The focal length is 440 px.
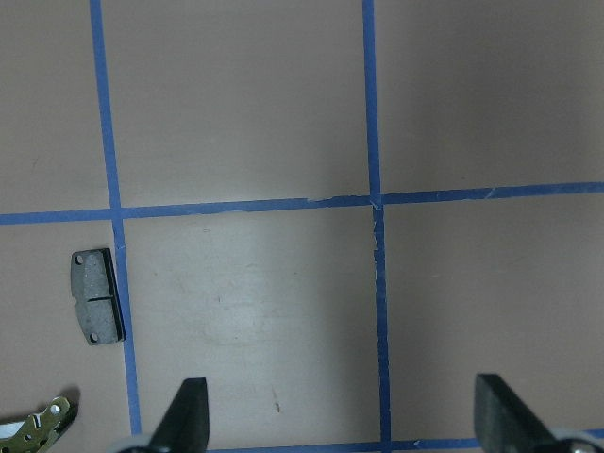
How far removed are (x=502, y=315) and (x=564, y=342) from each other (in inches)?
2.57

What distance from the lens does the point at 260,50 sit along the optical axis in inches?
15.29

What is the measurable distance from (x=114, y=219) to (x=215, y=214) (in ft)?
0.307

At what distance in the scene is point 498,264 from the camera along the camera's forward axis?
405mm

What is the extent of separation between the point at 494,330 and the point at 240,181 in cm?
27.6

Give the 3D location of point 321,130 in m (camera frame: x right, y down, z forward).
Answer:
(0.015, -0.088, 0.395)

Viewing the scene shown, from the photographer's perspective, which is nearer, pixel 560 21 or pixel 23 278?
pixel 560 21

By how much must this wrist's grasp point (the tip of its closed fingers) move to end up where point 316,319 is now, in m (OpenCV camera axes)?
(-0.001, 0.029, 0.252)

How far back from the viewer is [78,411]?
1.390 ft

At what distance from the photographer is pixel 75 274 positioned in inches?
15.94

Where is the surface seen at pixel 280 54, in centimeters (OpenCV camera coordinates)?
(-2.1, -15.5, 38.9)

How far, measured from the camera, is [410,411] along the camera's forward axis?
0.421 m

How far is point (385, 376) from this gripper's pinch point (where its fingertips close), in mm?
278

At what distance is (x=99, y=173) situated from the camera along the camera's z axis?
40.1cm

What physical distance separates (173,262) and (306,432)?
0.208 meters

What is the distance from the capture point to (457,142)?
1.295 ft

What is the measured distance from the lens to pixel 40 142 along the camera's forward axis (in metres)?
0.398

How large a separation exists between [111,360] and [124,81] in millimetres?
261

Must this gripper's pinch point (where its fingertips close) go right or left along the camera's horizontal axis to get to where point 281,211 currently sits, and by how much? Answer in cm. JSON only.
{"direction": "left", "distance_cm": 3.3}

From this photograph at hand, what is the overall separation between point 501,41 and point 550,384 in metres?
0.322

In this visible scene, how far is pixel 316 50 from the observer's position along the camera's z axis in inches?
15.27

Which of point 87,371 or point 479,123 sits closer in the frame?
point 479,123

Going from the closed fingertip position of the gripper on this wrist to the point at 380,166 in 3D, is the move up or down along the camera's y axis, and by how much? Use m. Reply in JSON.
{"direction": "up", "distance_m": 0.114}

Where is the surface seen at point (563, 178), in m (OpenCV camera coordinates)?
(0.235, -0.045, 0.397)
